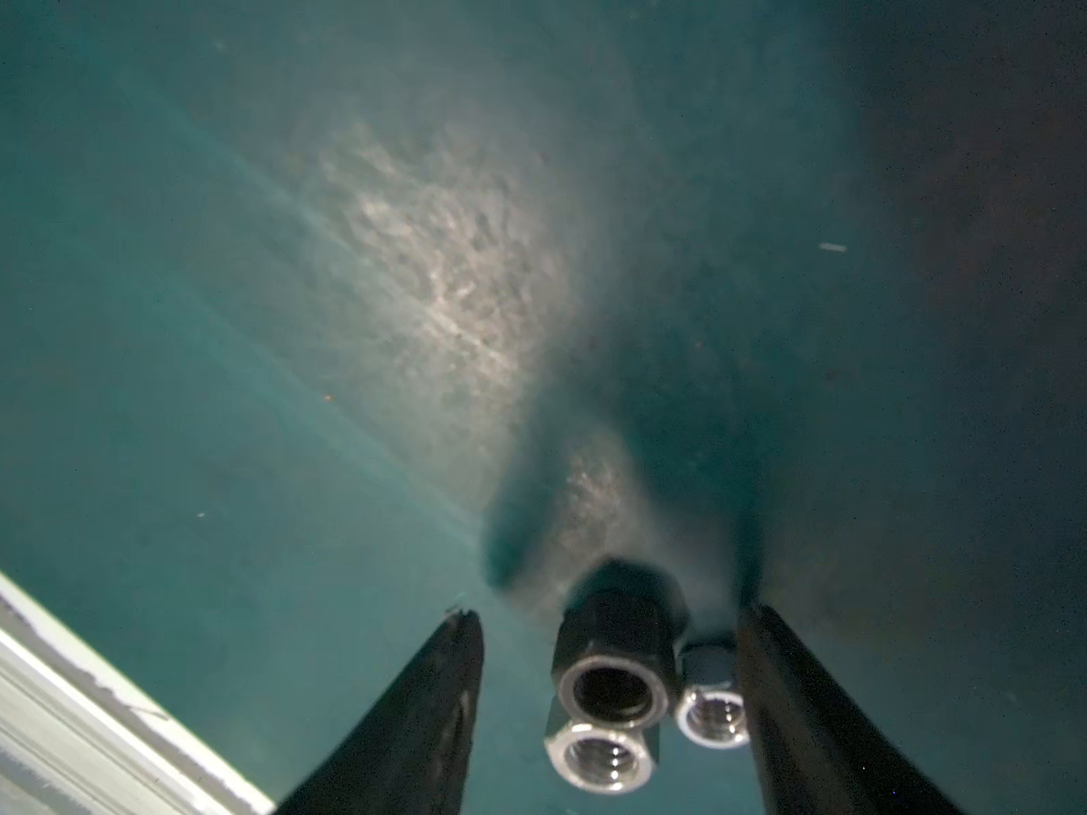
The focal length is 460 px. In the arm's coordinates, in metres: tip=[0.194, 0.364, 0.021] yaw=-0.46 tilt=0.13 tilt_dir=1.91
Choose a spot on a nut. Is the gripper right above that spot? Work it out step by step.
Nut: pixel (606, 759)
Where the gripper would land: (599, 656)
Gap right in the picture ≈ 0.001 m
Gap up in the picture ≈ -0.027 m
Picture right, in the arm's axes = (cos(yaw), sin(yaw)) = (cos(-0.46), sin(-0.46)) = (0.896, -0.444)
Picture up, in the arm's axes = (-sin(yaw), cos(yaw)) = (0.444, 0.896)
Move = gap right · picture right + gap up · picture up = 0.001 · (0.896, -0.444) + (-0.027) · (0.444, 0.896) = (-0.011, -0.025) m
Target = tip + move = (0.194, 0.364) + (-0.011, -0.025) = (0.183, 0.339) m
Length of the move = √((-0.011)² + (-0.025)²) = 0.027 m
Lined up (within 0.02 m)? 0.027 ≥ 0.02, so no
